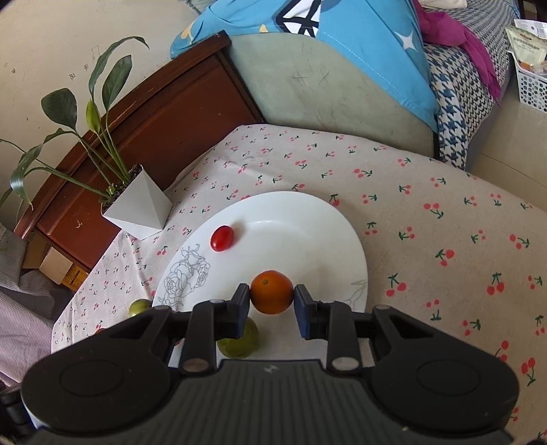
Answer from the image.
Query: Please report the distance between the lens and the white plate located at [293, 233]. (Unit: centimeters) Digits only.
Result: 21.8
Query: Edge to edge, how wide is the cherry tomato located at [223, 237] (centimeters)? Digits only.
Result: 2.2
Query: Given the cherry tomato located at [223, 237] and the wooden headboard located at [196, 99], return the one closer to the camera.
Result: cherry tomato
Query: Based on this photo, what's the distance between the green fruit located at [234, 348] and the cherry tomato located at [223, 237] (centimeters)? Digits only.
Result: 11.3
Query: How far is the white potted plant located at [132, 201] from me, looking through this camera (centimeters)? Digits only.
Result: 31.0
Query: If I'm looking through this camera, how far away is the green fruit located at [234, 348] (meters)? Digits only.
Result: 0.155
